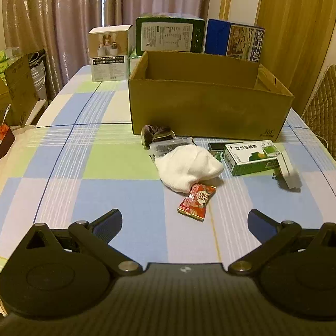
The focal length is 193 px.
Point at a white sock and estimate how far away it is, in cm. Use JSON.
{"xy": [188, 168], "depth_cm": 30.2}
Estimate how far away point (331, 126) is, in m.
0.76
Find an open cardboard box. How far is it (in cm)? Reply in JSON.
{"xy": [208, 106], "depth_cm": 35.9}
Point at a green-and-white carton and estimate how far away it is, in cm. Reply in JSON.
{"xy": [251, 156], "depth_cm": 34.7}
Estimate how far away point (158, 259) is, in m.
0.23
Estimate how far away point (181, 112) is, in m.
0.37
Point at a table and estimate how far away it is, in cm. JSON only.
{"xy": [105, 160], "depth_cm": 34.7}
